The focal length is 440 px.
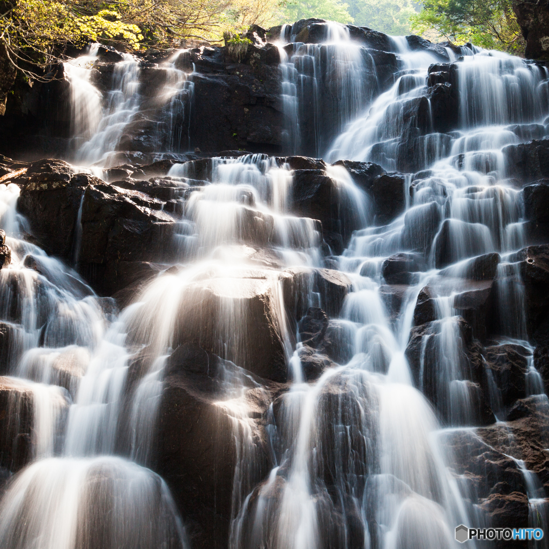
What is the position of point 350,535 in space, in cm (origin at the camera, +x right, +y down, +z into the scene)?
(71, 245, 411)

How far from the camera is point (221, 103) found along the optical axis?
14664 mm

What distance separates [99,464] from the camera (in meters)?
4.51

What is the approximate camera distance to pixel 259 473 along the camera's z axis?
4574 mm

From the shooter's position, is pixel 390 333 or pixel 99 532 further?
pixel 390 333

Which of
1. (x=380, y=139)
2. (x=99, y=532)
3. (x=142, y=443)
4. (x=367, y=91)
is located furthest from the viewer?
(x=367, y=91)

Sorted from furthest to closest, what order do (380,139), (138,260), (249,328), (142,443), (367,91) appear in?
1. (367,91)
2. (380,139)
3. (138,260)
4. (249,328)
5. (142,443)

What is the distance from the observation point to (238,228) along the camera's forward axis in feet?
27.0

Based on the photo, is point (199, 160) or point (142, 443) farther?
point (199, 160)

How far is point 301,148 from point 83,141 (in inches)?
272

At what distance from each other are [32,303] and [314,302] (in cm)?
414

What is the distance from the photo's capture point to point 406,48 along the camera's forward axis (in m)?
18.4

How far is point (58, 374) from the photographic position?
542 centimetres

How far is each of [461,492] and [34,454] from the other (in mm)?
4420

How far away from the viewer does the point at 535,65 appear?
13.5 meters

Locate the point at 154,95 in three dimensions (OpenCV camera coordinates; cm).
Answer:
(-384, -574, 1406)

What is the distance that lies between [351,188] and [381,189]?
0.68m

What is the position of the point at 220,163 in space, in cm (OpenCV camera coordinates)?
(-130, -266, 1047)

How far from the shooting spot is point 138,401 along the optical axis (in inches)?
198

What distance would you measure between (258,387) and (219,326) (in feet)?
3.07

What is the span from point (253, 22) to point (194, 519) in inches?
1031

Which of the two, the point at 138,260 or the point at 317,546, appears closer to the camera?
the point at 317,546

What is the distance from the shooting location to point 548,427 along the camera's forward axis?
4844mm
